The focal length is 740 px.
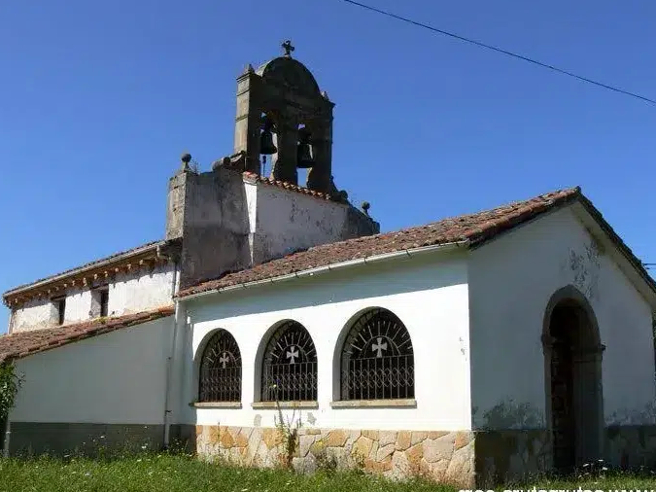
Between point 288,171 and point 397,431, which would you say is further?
point 288,171

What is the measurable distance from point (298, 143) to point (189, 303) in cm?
554

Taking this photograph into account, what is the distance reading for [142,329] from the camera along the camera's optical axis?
14661 mm

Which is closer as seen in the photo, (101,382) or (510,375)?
(510,375)

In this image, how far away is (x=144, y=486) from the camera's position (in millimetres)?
10067

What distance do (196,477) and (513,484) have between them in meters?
4.60

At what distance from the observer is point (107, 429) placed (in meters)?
13.9

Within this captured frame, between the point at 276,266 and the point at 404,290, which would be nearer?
the point at 404,290

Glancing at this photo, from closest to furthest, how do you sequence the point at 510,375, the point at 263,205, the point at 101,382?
the point at 510,375 < the point at 101,382 < the point at 263,205

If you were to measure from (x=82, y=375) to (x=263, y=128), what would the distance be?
24.0 ft

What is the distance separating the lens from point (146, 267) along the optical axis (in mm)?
16247

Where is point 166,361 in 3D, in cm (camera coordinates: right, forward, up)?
(-327, 1496, -234)

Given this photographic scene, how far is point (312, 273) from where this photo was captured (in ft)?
40.4

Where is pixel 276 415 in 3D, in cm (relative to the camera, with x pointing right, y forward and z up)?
(-90, 1294, -298)

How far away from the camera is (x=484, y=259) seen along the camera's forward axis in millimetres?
10755

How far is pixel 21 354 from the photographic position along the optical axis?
12924 millimetres

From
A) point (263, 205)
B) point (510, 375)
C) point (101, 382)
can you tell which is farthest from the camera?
point (263, 205)

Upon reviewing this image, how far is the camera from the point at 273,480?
10.9m

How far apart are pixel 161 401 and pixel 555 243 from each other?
8.16 meters

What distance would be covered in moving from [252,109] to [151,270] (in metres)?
4.33

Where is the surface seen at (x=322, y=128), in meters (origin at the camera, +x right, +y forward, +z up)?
(-0.15, 18.43, 2.91)

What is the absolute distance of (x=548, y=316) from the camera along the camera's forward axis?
38.4ft

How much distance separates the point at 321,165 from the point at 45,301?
8.35 meters
